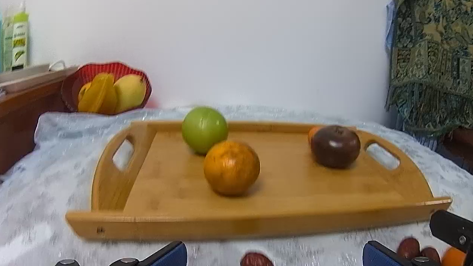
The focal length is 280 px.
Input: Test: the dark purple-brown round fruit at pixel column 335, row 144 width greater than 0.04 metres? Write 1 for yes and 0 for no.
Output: 1
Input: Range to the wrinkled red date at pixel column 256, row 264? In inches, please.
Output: 7.7 inches.
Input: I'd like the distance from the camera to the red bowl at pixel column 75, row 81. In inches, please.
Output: 20.0 inches.
